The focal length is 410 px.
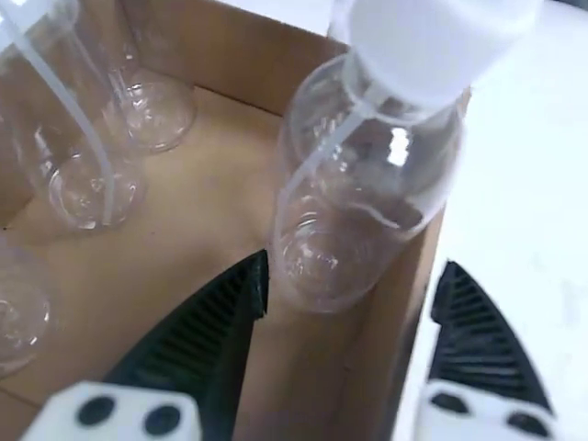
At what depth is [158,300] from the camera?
160 millimetres

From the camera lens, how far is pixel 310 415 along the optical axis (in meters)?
0.146

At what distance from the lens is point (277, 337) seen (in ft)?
0.518

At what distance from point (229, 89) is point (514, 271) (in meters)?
0.159

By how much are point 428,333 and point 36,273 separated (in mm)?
155

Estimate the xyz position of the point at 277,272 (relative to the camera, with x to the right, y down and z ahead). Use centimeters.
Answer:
(-1.0, 2.1, 16.5)

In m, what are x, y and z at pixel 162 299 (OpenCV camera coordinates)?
(-0.055, 0.031, 0.160)

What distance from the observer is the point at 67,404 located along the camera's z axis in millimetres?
73

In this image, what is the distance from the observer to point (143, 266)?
0.166 metres

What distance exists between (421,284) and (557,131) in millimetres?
180

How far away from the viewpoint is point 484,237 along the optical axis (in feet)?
0.642

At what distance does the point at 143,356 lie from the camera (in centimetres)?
9.0

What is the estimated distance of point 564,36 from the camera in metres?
0.285

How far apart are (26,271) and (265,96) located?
125 millimetres

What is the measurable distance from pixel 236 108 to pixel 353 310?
0.380 ft

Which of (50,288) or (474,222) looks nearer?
(50,288)

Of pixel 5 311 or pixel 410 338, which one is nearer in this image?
pixel 410 338

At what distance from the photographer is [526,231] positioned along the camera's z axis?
200mm

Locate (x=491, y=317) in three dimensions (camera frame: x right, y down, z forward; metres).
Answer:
(0.044, 0.023, 0.097)

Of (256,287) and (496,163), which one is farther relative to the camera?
(496,163)

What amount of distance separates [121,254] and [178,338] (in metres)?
0.085

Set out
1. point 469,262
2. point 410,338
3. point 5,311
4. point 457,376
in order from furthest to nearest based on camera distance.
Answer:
point 469,262, point 5,311, point 410,338, point 457,376

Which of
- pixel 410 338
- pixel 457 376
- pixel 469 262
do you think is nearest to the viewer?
pixel 457 376
